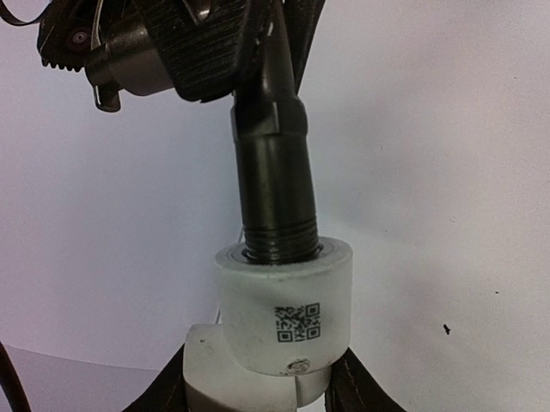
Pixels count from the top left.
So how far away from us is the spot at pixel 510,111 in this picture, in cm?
21.2cm

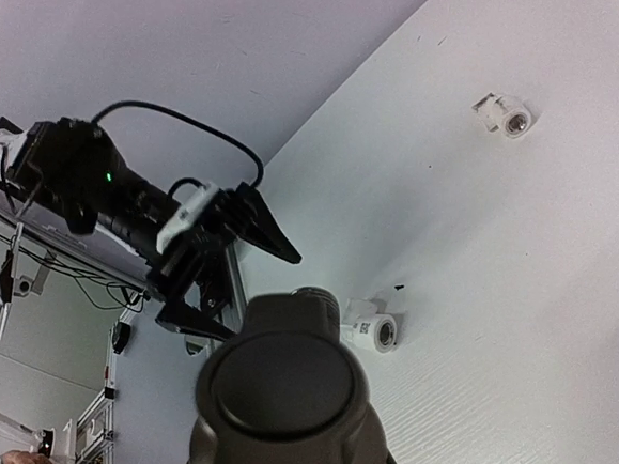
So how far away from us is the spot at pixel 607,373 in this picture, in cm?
19.6cm

